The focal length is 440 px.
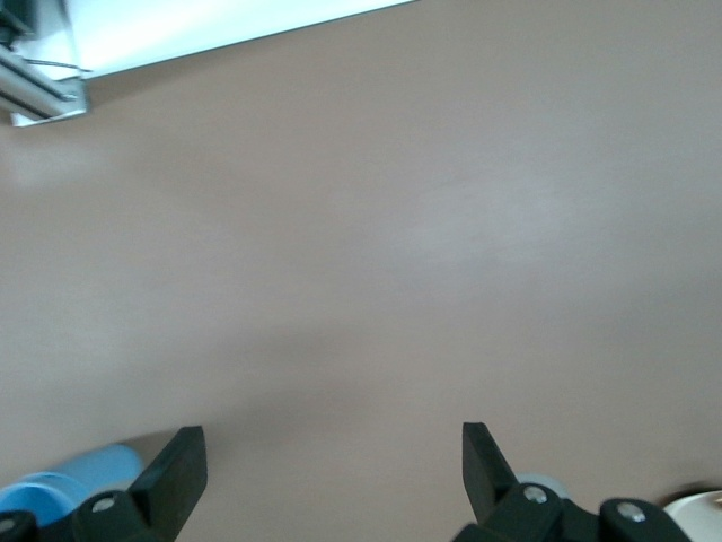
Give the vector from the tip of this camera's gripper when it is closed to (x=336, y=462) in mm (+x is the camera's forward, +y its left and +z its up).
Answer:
(326, 20, -154)

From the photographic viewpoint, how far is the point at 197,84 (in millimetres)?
497

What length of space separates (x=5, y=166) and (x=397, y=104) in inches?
18.04

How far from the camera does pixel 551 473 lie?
1.592ft

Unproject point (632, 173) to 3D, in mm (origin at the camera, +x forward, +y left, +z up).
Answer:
(488, -303, 112)

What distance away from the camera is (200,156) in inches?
19.55

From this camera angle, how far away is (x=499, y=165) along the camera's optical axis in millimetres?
491

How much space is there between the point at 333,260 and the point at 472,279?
157mm

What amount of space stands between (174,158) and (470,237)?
1.146 feet

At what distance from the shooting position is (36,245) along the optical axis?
0.498m

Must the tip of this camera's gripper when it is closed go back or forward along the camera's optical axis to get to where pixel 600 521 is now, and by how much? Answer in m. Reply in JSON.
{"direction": "back", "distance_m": 0.066}

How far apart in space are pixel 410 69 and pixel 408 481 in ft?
1.527

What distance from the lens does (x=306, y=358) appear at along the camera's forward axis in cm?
49.2

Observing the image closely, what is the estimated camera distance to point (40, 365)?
1.630 ft

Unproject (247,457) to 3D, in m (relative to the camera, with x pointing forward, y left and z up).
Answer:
(0.492, 0.132, -0.210)

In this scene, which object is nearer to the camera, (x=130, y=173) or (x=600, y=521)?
(x=600, y=521)

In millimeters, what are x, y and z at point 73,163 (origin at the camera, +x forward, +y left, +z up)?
(499, 335, 126)

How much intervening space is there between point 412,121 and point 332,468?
401mm

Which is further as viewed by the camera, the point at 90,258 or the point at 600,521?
the point at 90,258

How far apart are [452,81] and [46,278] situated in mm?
516

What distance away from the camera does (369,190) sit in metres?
0.493

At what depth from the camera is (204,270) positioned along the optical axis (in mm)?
495

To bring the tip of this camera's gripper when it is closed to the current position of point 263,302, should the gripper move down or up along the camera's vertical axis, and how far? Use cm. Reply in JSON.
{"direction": "up", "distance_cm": 2.7}

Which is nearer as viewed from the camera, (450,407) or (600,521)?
(600,521)

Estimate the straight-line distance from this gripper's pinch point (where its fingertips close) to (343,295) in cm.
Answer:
33.0
